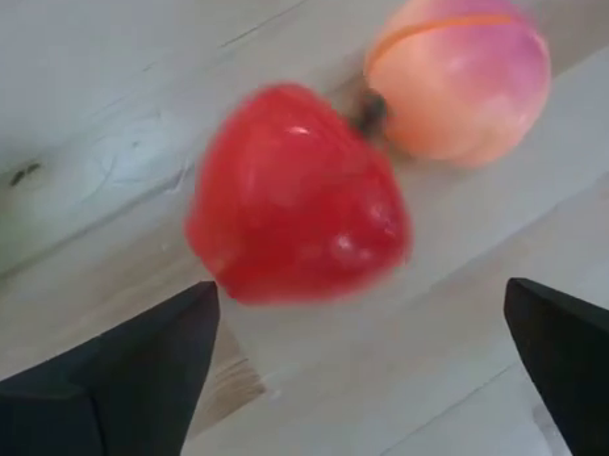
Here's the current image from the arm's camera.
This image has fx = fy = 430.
Prompt: What's the z-distance of the red fruit at 296,200 from the camera?
(A) 35.8 cm
(B) 19.6 cm
(C) 5.8 cm
(D) 10.7 cm
Response: (D) 10.7 cm

Prompt: How much should the hand move in the plane normal to the approach direction to point right at the peach-coloured fruit at 464,72?
(A) 2.8 cm to the left, 5.3 cm up
(B) 2.8 cm to the left, 5.3 cm down
(C) 2.8 cm to the right, 5.3 cm up
(D) 2.8 cm to the right, 5.3 cm down
Response: (C) 2.8 cm to the right, 5.3 cm up

Prompt: Must the jaws be moved left so they line up with the red fruit at 296,200?
(A) No
(B) Yes
Response: (B) Yes

